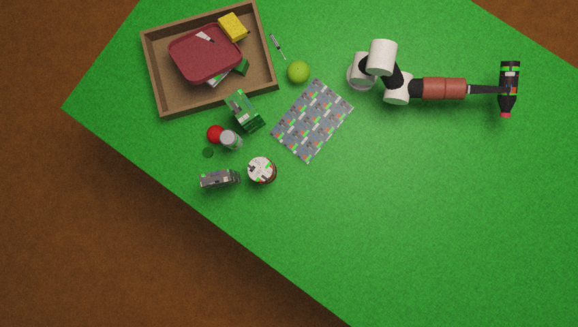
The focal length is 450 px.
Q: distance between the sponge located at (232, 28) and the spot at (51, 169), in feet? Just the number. 5.2
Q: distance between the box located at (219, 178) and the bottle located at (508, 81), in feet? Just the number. 2.9
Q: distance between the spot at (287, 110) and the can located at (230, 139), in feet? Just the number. 0.8
